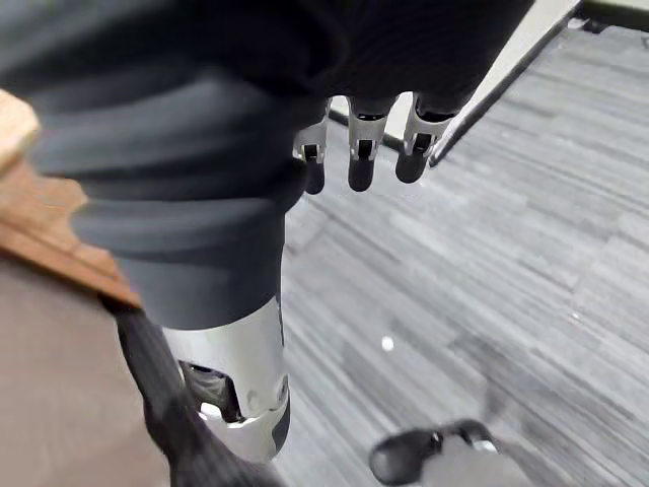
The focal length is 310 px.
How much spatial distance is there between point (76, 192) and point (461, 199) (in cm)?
76.8

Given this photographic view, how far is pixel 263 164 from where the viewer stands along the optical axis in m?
0.06

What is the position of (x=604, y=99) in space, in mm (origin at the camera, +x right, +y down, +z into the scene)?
(691, -374, 720)

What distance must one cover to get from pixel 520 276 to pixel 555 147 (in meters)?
0.34

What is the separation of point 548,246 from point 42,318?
0.94 metres

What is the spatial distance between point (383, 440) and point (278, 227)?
23.57 inches

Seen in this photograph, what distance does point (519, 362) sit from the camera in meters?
0.54

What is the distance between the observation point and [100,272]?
2.007ft

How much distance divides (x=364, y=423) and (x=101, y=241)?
612 mm

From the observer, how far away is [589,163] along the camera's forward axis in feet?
2.17

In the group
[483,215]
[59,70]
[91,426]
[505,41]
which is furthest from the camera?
[483,215]

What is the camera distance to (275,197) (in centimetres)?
6.1

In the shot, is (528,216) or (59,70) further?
(528,216)

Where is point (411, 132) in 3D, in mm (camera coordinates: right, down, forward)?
(42, -55, 137)

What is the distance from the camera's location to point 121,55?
0.04 metres

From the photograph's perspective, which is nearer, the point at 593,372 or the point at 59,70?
the point at 59,70

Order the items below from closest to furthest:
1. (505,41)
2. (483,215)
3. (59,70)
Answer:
(59,70)
(505,41)
(483,215)

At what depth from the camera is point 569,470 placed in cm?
45.8

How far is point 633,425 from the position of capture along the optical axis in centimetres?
45.8

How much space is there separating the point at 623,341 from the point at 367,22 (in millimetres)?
709

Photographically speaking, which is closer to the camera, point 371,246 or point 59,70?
point 59,70

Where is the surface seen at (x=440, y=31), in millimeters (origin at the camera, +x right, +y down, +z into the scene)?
(25, -45, 62)

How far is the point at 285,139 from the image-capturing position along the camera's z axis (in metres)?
0.06
